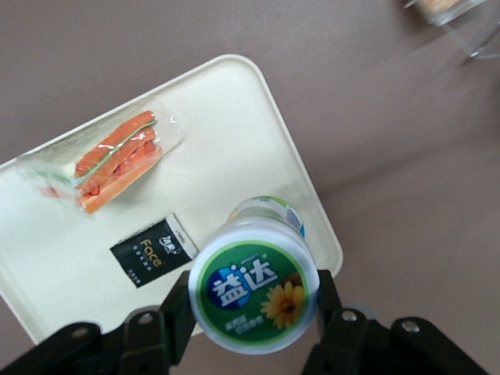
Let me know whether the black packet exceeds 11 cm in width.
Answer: nope
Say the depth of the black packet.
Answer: 34.3 cm
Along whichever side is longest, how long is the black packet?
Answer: 7.4 cm
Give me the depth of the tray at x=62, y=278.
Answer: 38.3 cm
